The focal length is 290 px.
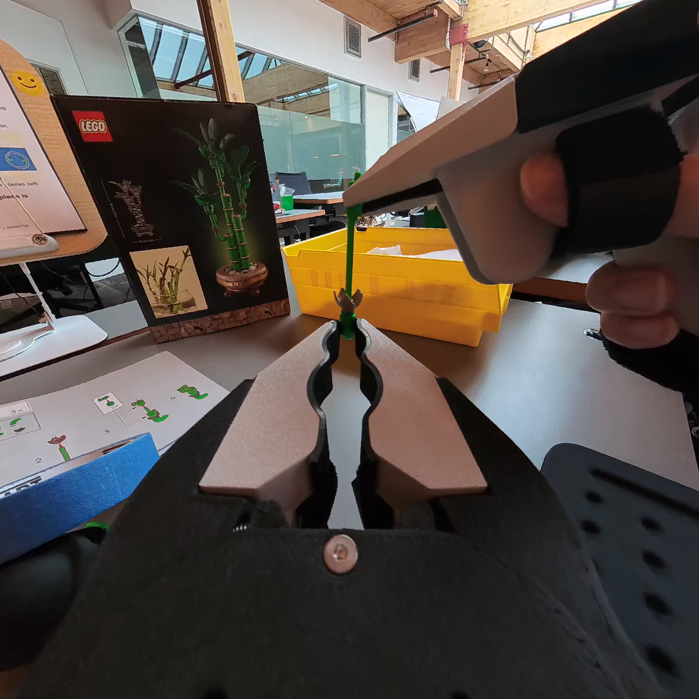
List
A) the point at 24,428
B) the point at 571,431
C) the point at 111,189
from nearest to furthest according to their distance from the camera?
the point at 571,431
the point at 24,428
the point at 111,189

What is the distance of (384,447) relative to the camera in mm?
73

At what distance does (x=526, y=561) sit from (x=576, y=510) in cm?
14.9

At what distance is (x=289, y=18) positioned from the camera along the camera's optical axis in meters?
3.977

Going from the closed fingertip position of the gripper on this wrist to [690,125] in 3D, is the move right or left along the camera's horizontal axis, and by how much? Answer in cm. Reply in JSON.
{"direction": "right", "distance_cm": 9.8}

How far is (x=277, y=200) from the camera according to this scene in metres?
2.130

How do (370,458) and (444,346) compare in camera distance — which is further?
(444,346)

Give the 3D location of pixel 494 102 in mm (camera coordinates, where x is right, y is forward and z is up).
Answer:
(42, 84, 71)

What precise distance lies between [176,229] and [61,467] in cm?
27.5

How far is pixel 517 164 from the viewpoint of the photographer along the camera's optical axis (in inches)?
3.71

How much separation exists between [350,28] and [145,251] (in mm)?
6678

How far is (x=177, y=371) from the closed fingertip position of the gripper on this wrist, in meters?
0.271

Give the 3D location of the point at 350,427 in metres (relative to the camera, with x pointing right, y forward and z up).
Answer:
(0.001, 0.247, -0.065)

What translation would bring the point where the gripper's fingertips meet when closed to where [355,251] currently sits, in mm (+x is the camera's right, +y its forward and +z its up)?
(12, 420, 176)

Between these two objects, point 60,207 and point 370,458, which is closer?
point 370,458

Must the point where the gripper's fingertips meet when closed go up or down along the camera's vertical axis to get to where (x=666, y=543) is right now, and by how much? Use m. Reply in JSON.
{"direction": "down", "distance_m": 0.109}

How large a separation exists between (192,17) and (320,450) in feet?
16.485

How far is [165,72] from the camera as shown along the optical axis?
3.261m

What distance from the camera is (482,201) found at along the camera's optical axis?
0.101m

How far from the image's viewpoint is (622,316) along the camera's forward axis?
111 mm

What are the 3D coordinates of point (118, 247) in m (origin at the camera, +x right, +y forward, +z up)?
(-0.266, 0.338, 0.117)

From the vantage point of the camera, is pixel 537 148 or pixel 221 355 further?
pixel 221 355

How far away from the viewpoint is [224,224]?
0.373 metres

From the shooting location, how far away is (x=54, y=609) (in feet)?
0.396

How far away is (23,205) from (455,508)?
1.637ft

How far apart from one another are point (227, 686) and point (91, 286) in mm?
2657

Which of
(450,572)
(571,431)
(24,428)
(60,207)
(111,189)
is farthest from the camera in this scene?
(60,207)
